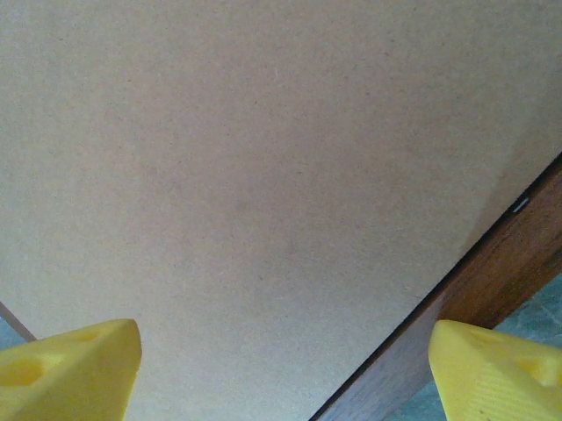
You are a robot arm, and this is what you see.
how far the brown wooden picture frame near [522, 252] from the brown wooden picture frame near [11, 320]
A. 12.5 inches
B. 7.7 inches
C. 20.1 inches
A
